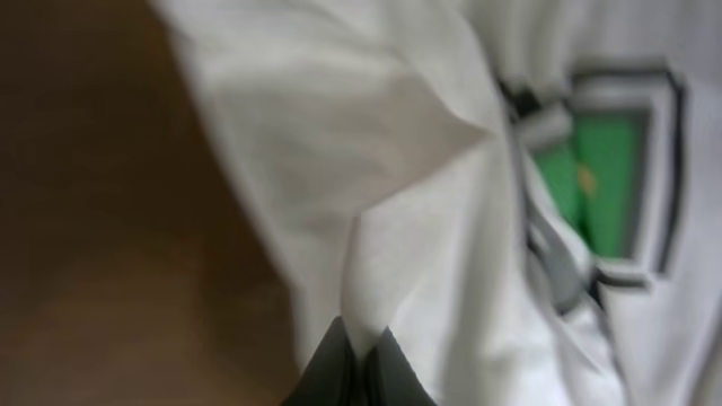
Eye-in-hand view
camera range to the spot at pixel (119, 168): 14.3 cm
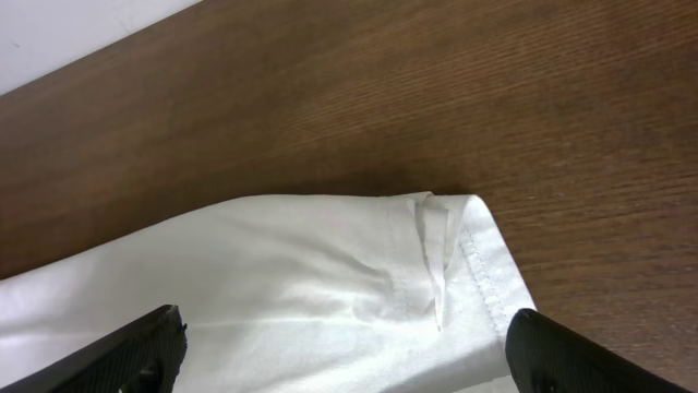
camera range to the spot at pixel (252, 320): 21.2 cm
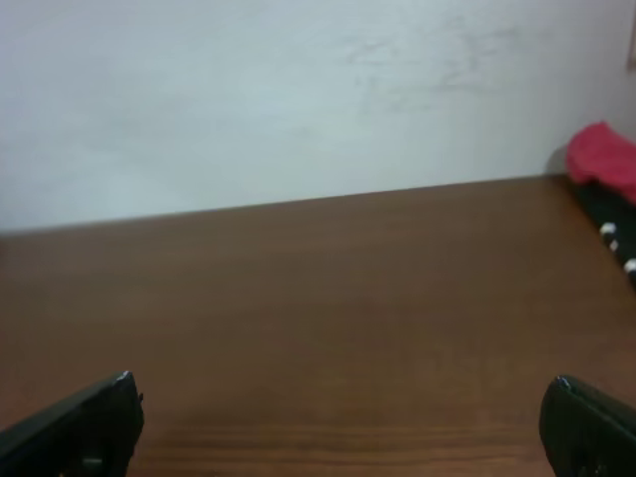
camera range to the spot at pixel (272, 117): 59.4 cm
